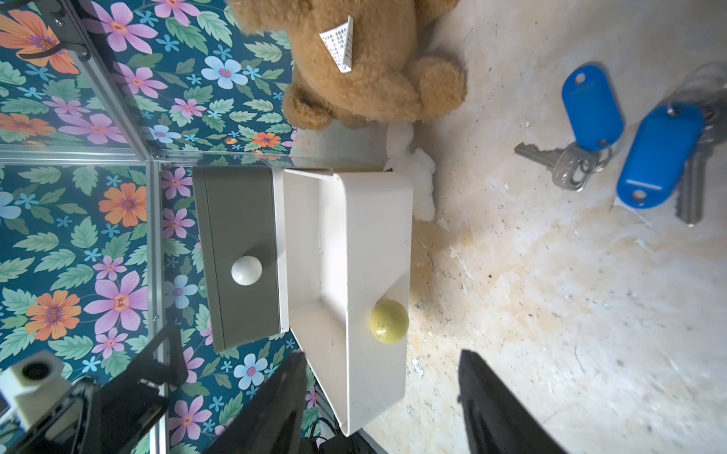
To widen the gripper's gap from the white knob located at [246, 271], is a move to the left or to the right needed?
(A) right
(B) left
A

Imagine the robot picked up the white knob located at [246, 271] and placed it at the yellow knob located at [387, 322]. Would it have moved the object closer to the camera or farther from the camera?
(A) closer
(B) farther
A

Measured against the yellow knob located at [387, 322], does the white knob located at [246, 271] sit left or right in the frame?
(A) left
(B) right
A

